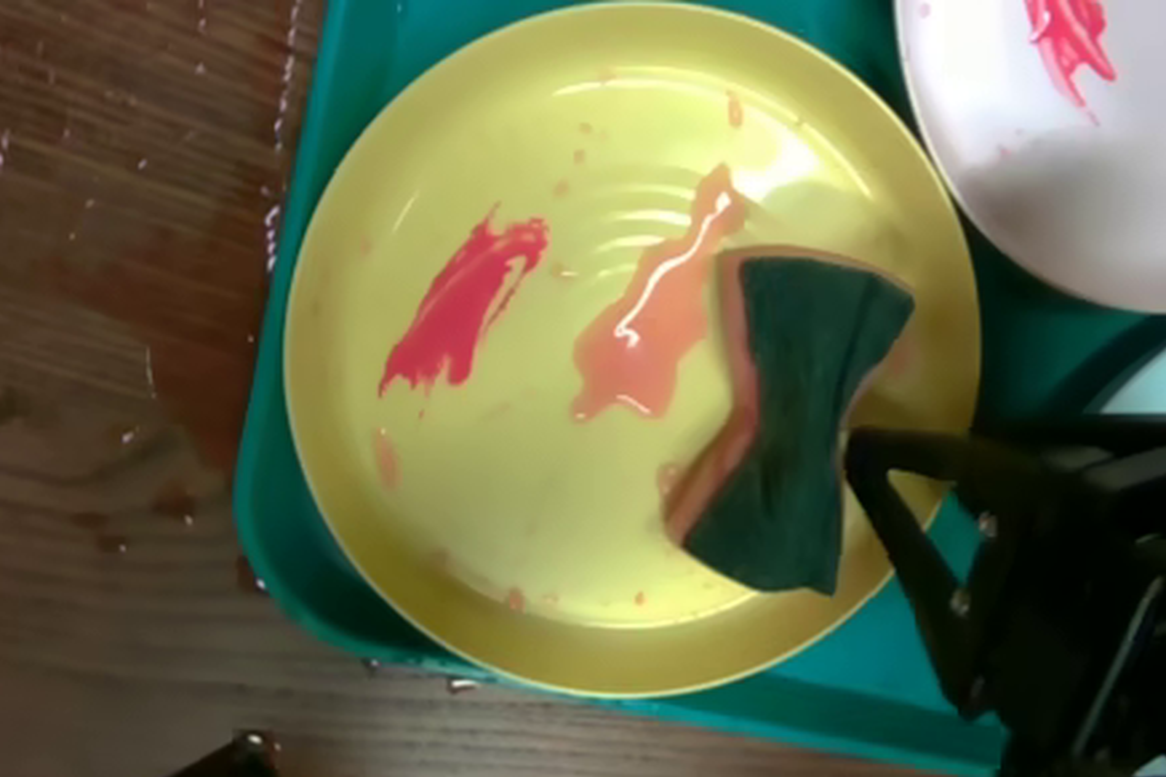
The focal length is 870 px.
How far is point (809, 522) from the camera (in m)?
0.238
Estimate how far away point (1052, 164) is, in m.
0.246
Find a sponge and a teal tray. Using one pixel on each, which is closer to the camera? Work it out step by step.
Sponge: at (815, 311), depth ~ 22.8 cm
Teal tray: at (852, 698), depth ~ 29.6 cm
Depths: 22.8 < 29.6
Closer: sponge
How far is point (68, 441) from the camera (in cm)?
23.5
